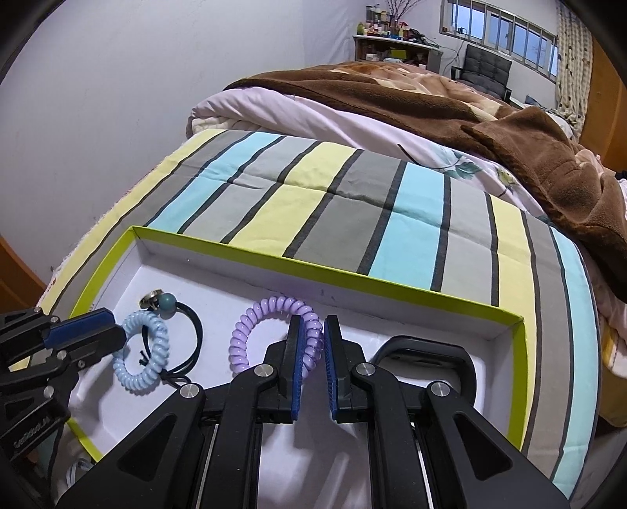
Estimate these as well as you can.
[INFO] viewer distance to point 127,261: 6.0 in
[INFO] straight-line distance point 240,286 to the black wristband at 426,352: 4.5 in
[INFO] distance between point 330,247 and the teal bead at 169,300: 4.5 in
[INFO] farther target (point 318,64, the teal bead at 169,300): point 318,64
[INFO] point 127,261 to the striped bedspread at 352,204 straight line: 7.5 in
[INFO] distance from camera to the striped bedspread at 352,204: 7.6 in
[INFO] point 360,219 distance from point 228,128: 18.7 in
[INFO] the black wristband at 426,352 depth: 4.1 in
